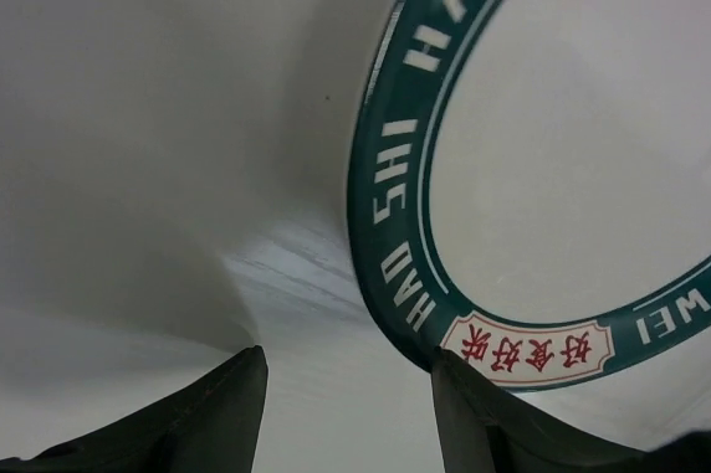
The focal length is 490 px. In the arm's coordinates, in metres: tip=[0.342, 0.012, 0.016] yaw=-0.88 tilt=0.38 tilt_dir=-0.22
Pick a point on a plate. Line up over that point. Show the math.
Plate: pixel (555, 186)
Where the gripper would land: (335, 334)
Gap right in the image: about 0.066 m
Gap up in the image: about 0.045 m
Image right, in the arm's axes = (cos(yaw), sin(yaw)) = (cos(-0.88), sin(-0.88)) = (0.637, -0.771)
Image up, in the arm's axes = (-sin(yaw), cos(yaw)) = (0.771, 0.637)
Move = gap right * image right + gap up * image up = 0.066 * (0.637, -0.771) + 0.045 * (0.771, 0.637) = (0.077, -0.022) m
Goal = tip + move = (0.342, 0.012) + (0.077, -0.022) = (0.419, -0.010) m
Length of the move = sqrt(0.077^2 + (-0.022)^2) = 0.080 m
Lined up to begin with (within 0.02 m)? 0.080 >= 0.02, so no
